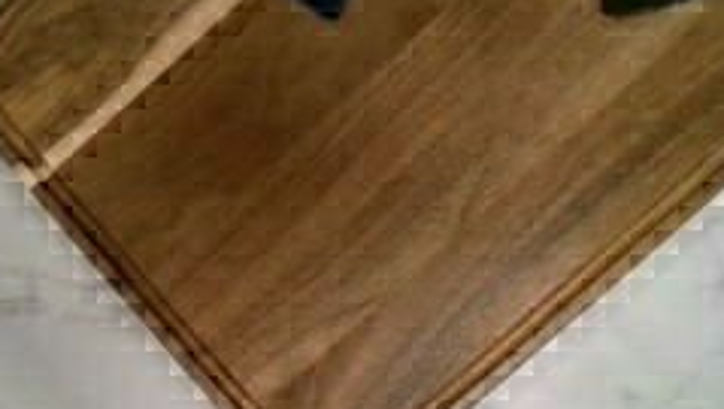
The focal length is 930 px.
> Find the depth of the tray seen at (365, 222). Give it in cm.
45.5
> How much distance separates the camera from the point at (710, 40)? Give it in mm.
462
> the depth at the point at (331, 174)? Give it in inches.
18.0
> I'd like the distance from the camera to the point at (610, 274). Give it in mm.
450
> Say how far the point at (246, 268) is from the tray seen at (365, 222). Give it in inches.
2.4
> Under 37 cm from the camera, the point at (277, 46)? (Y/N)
N
